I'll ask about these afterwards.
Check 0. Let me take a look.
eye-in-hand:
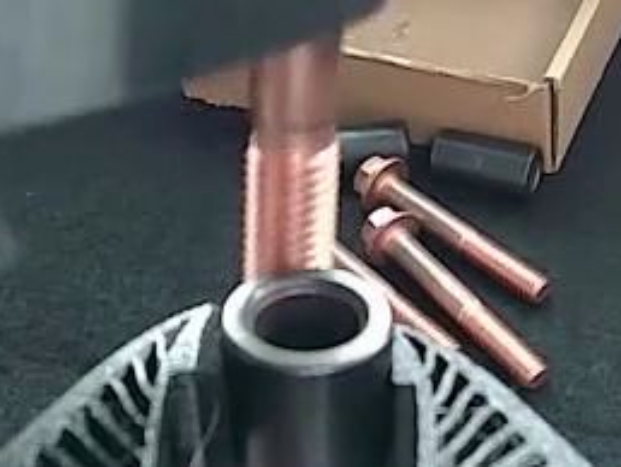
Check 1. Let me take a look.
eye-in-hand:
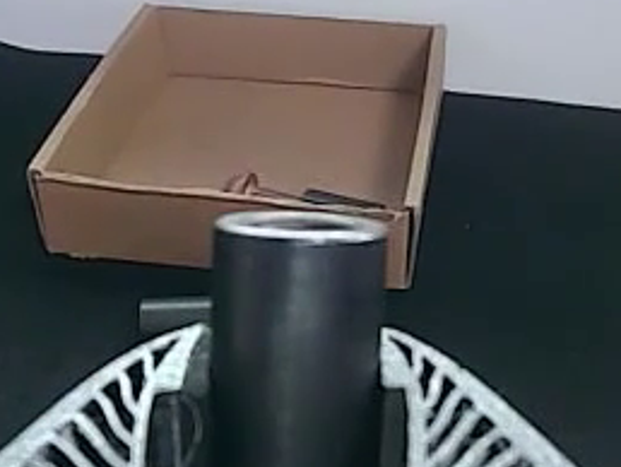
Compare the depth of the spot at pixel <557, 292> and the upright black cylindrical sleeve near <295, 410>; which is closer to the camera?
The upright black cylindrical sleeve near <295, 410>.
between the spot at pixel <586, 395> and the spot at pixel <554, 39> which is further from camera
The spot at pixel <554, 39>.
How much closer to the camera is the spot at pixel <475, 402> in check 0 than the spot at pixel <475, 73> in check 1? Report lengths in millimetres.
445 mm.
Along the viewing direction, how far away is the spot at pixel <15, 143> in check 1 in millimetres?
Approximately 552 mm.
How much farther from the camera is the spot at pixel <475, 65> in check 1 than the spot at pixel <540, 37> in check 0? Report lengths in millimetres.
139 mm.
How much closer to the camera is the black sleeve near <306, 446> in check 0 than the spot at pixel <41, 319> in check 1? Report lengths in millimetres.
324 mm.
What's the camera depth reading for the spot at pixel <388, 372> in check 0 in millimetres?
Approximately 124 mm.
